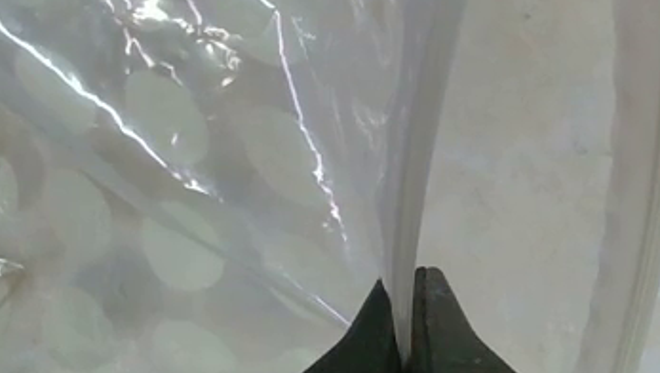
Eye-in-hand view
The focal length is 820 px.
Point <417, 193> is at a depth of 28.7 centimeters.
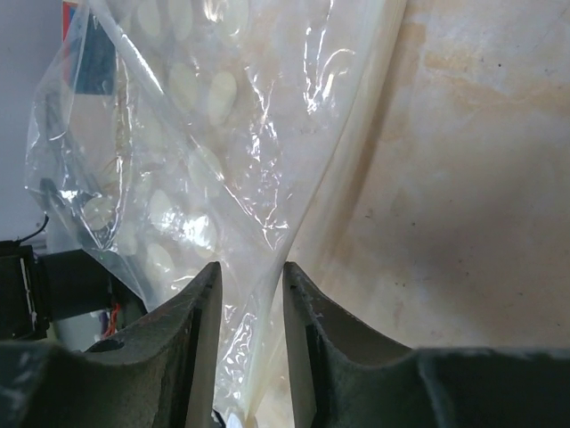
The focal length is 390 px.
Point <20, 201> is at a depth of 59.2 centimeters.
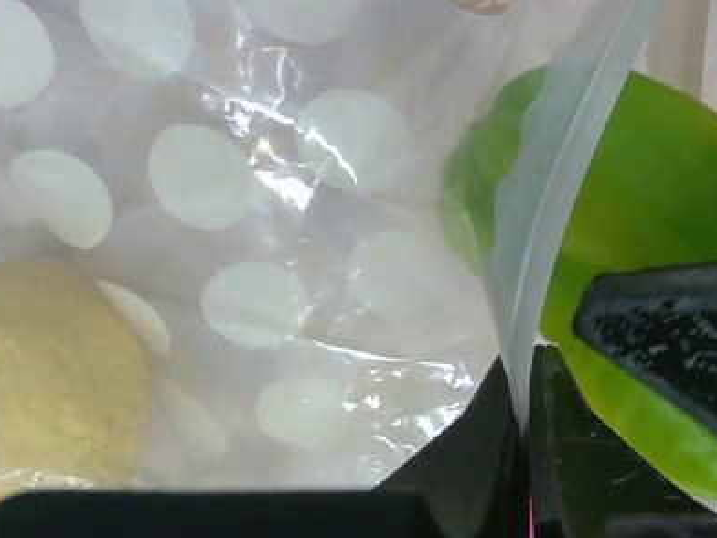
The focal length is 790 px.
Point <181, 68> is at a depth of 28.7 centimeters.
